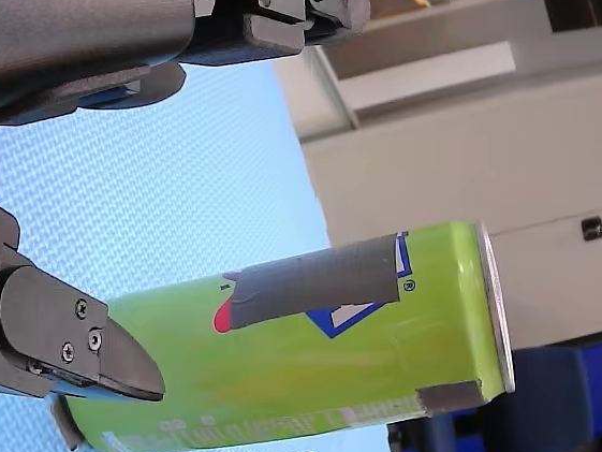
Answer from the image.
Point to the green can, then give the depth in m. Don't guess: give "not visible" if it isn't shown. (289, 376), 0.2 meters
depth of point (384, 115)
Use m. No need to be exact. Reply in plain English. In camera coordinates, point (384, 115) has a depth of 2.4 meters.
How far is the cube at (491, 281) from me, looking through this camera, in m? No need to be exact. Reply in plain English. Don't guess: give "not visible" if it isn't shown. not visible
